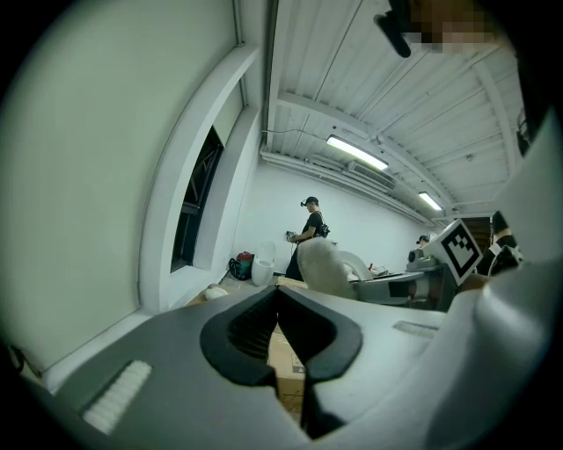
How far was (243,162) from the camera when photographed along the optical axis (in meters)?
1.611

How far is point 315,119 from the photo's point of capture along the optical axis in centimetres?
175.7

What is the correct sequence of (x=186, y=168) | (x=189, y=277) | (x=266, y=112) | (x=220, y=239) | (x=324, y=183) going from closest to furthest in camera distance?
(x=186, y=168)
(x=189, y=277)
(x=220, y=239)
(x=266, y=112)
(x=324, y=183)

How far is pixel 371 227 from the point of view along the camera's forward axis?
3.306m

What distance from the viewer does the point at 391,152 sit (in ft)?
5.198

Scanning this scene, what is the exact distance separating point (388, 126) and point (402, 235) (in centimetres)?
381.2

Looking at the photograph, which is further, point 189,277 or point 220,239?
point 220,239

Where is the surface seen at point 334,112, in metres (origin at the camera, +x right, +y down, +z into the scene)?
(0.756, -1.506, 1.420)

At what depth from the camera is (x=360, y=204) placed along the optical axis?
3255 mm

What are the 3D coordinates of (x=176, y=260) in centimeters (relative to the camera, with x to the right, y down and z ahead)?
(-113.2, 41.5, 121.7)

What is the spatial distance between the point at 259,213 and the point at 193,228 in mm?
1713

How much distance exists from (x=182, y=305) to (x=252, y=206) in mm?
2342

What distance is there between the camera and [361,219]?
10.690 feet

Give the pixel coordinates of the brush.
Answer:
[321,264]

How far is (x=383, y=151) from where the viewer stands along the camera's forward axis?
185.1cm

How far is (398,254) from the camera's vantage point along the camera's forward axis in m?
3.458

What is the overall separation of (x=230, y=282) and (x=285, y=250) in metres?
1.398

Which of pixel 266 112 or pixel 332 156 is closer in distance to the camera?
pixel 266 112
